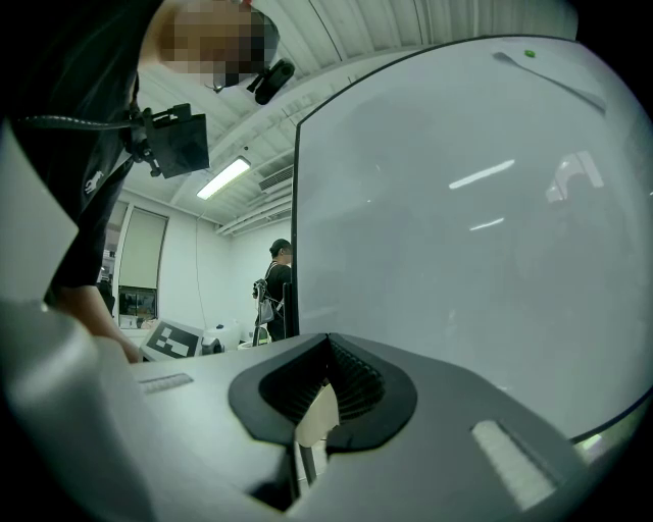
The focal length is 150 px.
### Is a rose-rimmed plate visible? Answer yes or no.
No

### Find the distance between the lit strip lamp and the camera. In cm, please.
162.4 cm

